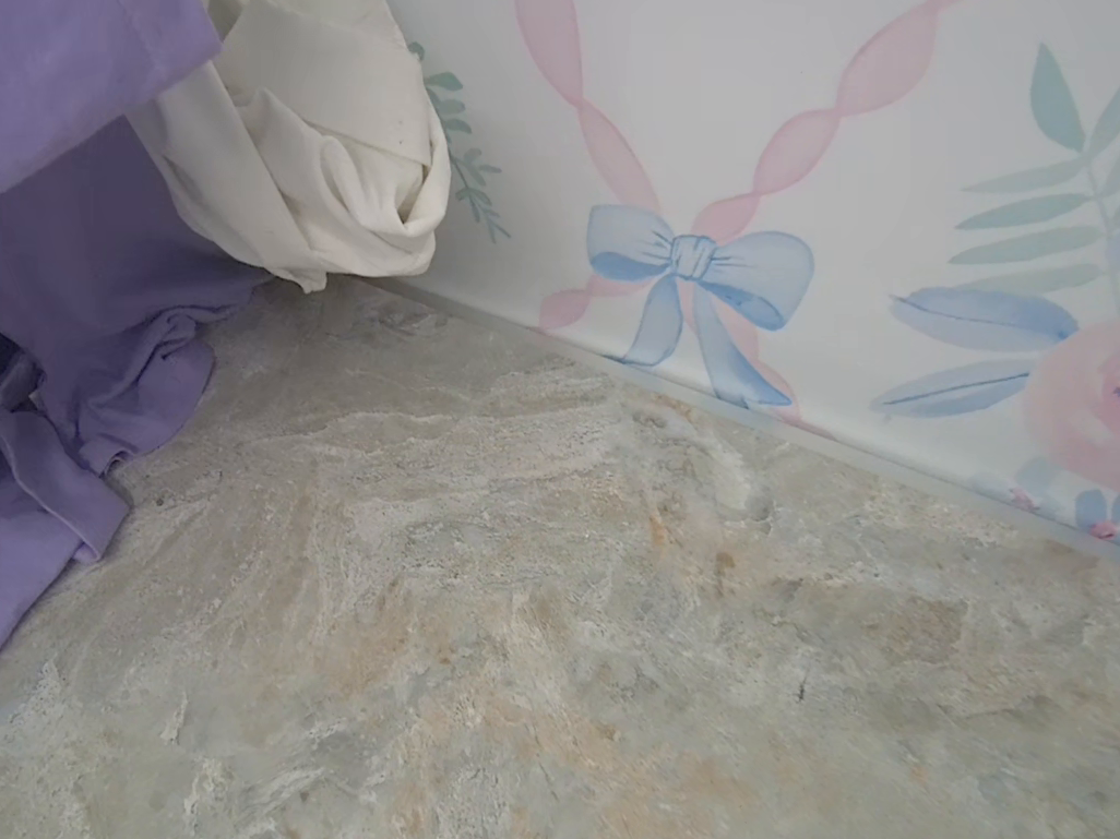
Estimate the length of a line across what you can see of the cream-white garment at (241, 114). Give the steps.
Physical size ≈ 14.1 cm
Edge pixels: (154, 159), (401, 33)
Size in the image = √((401 − 154)² + (159 − 33)²) = 277 px
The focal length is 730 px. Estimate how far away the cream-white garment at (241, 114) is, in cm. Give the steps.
Depth = focal length × physical size / size in the image = 730 × 14.1 / 277 = 37.2 cm
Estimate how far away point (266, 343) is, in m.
0.527
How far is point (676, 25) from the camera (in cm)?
37.5
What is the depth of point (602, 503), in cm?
44.9
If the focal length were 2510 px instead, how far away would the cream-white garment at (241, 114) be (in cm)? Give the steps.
Depth = focal length × physical size / size in the image = 2510 × 14.1 / 277 = 127.8 cm
